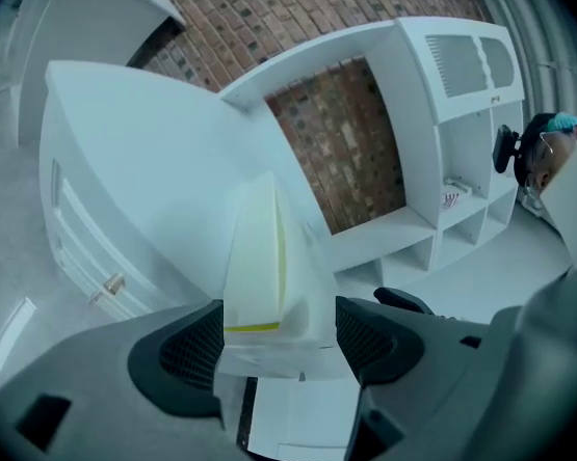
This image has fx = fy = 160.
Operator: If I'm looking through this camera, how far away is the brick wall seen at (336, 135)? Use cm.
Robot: 58.4 cm
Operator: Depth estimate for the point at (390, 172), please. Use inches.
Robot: 26.0 in
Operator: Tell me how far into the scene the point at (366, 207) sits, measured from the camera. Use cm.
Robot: 77.2 cm
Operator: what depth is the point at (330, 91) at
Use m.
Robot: 0.482 m
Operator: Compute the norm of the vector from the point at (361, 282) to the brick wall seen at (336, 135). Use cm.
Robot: 72.3 cm
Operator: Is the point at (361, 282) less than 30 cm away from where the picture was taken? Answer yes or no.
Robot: No
